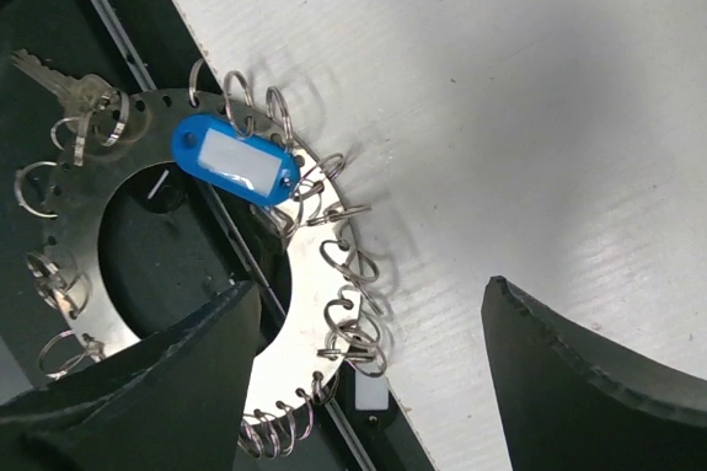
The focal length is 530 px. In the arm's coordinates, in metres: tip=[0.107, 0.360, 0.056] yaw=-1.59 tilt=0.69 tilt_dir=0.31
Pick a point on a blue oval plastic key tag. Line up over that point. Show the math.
Blue oval plastic key tag: at (236, 159)
Where the gripper would land: (403, 247)
Offset right in the picture: about -0.058 m
Offset up in the picture: about 0.031 m
Picture right, in the arm's axes = (cos(yaw), sin(yaw)) = (cos(-1.59), sin(-1.59)) = (-0.019, -1.000)
Picture up, in the arm's axes = (-sin(yaw), cos(yaw)) = (1.000, -0.019)
Move = offset right * picture right + offset up * picture up = -0.058 * (-0.019, -1.000) + 0.031 * (1.000, -0.019) = (0.032, 0.057) m
Target = tip + move = (0.107, 0.360) + (0.032, 0.057) = (0.139, 0.417) m
Distance to move = sqrt(0.032^2 + 0.057^2) = 0.065 m
Lined up to begin with (within 0.02 m)? 0.065 >= 0.02, so no
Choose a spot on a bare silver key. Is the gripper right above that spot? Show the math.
Bare silver key: at (62, 80)
Where the gripper would land: (403, 247)
Offset right in the picture: about -0.137 m
Offset up in the picture: about 0.059 m
Picture right, in the arm's axes = (cos(yaw), sin(yaw)) = (cos(-1.59), sin(-1.59)) = (-0.019, -1.000)
Picture up, in the arm's axes = (-sin(yaw), cos(yaw)) = (1.000, -0.019)
Move = offset right * picture right + offset up * picture up = -0.137 * (-0.019, -1.000) + 0.059 * (1.000, -0.019) = (0.062, 0.136) m
Target = tip + move = (0.107, 0.360) + (0.062, 0.136) = (0.169, 0.496) m
Distance to move = sqrt(0.062^2 + 0.136^2) = 0.149 m
Lined up (within 0.02 m)? 0.149 >= 0.02, so no
